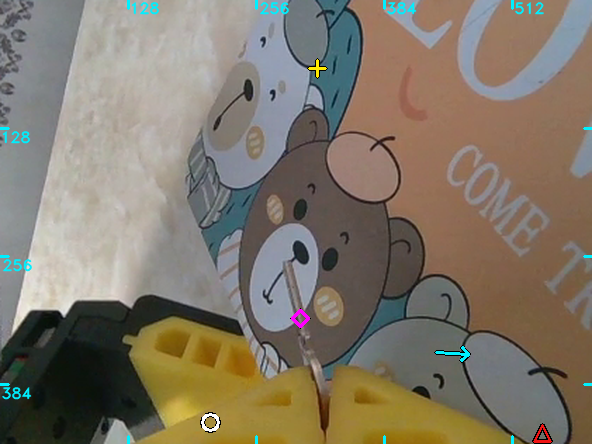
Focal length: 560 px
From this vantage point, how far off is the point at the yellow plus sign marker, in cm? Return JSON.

{"estimate_cm": 12.4}

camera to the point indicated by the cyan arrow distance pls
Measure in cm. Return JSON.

{"estimate_cm": 8.2}

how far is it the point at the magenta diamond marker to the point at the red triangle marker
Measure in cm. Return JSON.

{"estimate_cm": 5.2}

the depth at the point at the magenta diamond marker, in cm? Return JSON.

{"estimate_cm": 11.3}

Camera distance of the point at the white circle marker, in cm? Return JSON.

{"estimate_cm": 7.5}

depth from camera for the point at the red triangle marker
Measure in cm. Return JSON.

{"estimate_cm": 7.2}

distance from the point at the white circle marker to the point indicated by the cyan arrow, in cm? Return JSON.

{"estimate_cm": 3.8}

